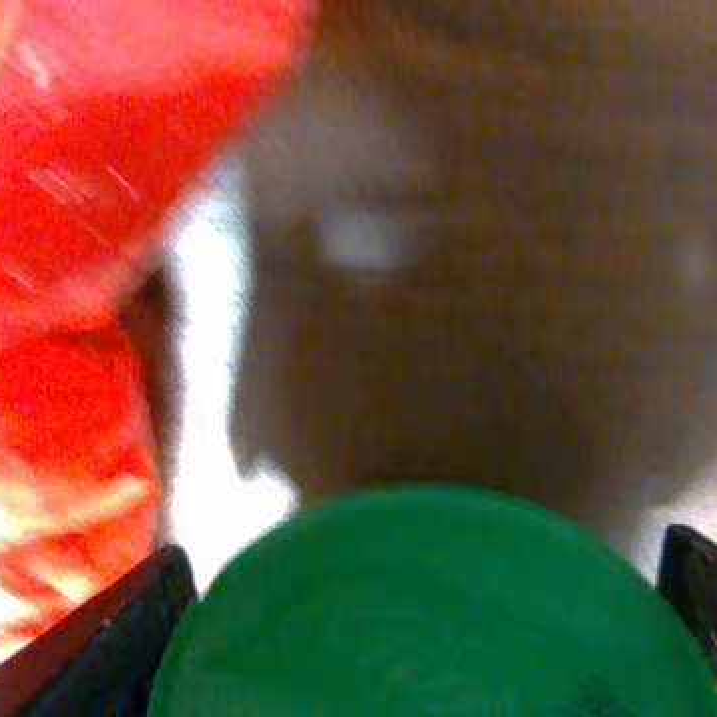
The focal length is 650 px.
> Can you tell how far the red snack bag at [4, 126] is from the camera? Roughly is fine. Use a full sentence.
The red snack bag at [4, 126] sits 5 cm from the camera.
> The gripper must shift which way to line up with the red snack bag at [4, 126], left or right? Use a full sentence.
To line up with the red snack bag at [4, 126], the gripper must shift left.
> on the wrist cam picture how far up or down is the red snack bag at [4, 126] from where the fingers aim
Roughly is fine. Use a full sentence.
In the wrist camera image, the vertical offset of the red snack bag at [4, 126] from the gripper's pointing line is 7 cm up.
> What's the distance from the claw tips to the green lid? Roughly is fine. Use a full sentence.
The separation between the fingertips and the green lid measures 2 cm.
